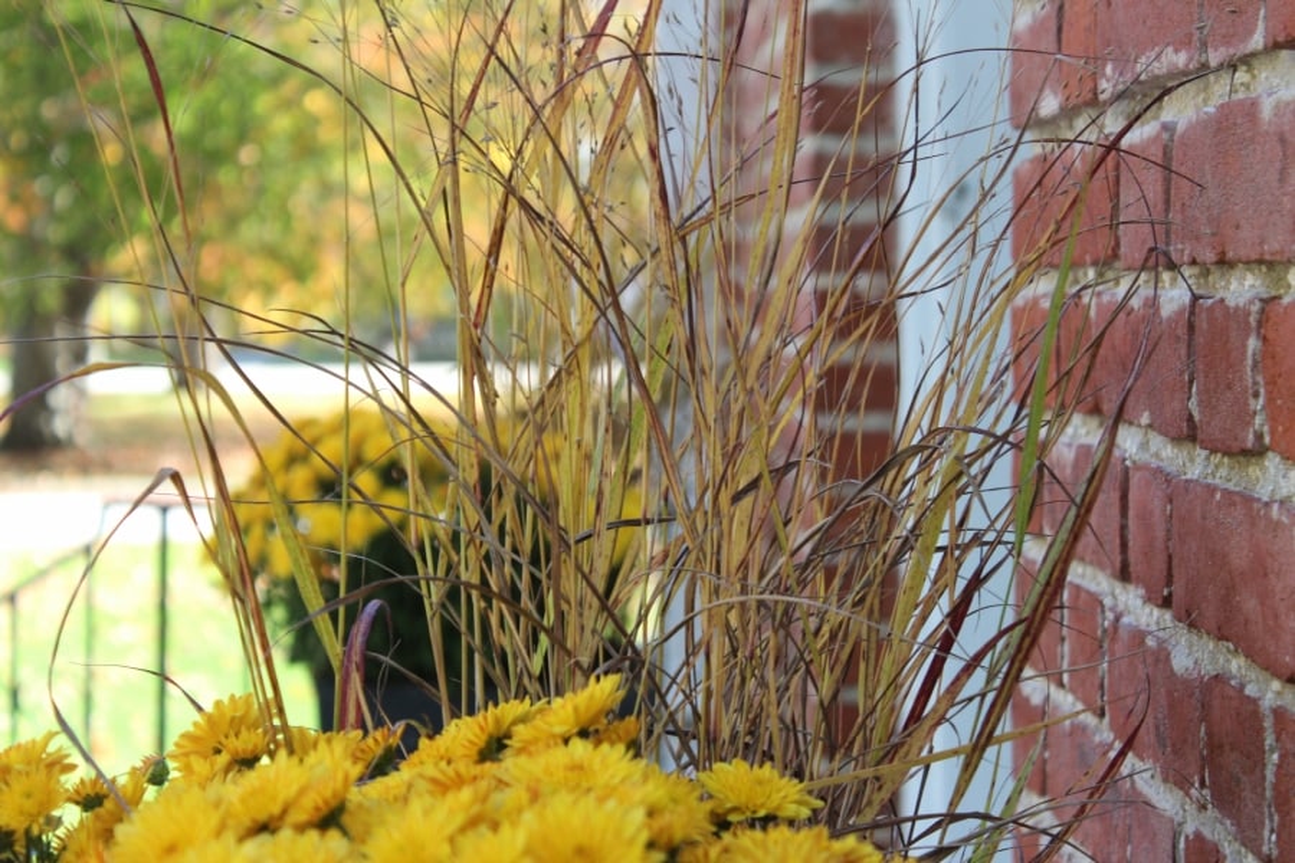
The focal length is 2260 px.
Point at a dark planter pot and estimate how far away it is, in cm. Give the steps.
Pixel: (387, 705)
Edges: (315, 692), (442, 714)
Size in the image = √((442 − 315)² + (714 − 692)²) = 129 px
Real size ≈ 13.5 cm
Distance from the camera = focal length × real size ÷ size in the image = 2260 × 13.5 ÷ 129 = 236.5 cm
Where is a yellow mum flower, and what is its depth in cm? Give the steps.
Pixel: (574, 768)
Edges: (498, 771), (646, 767)
Size in the image = √((646 − 498)² + (771 − 767)²) = 148 px
Real size ≈ 6.9 cm
Distance from the camera = focal length × real size ÷ size in the image = 2260 × 6.9 ÷ 148 = 105.4 cm
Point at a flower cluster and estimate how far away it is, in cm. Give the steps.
Pixel: (383, 527)
Edges: (242, 538), (639, 509)
Size in the image = √((639 − 242)² + (538 − 509)²) = 398 px
Real size ≈ 43.1 cm
Distance from the camera = focal length × real size ÷ size in the image = 2260 × 43.1 ÷ 398 = 244.7 cm
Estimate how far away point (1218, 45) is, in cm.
120.3
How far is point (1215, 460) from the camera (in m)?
1.219
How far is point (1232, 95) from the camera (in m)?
1.199
